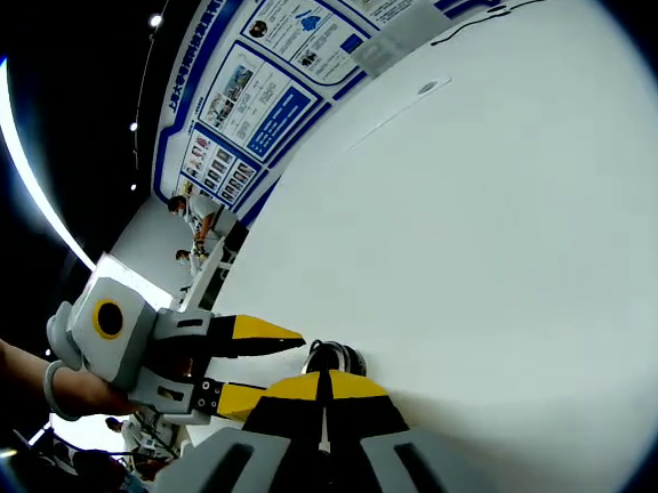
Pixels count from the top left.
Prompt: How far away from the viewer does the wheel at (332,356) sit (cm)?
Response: 13.4cm.

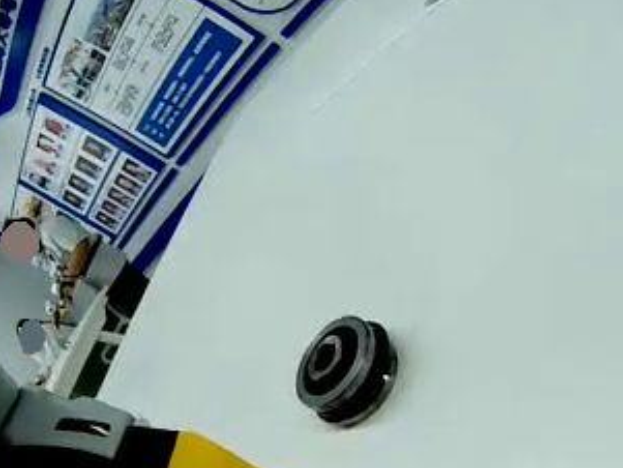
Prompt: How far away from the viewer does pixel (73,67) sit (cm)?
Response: 237.5cm.

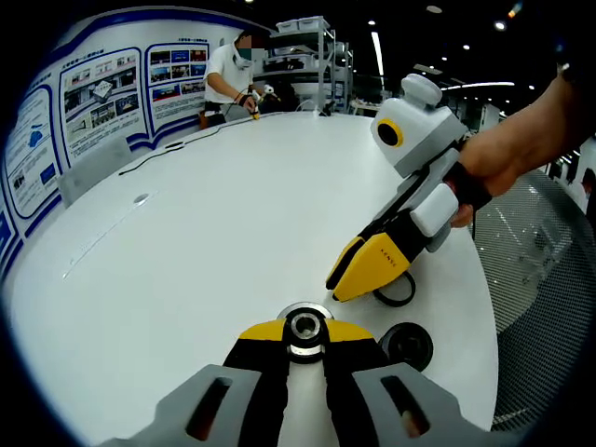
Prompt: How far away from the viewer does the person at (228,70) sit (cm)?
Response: 101.2cm.

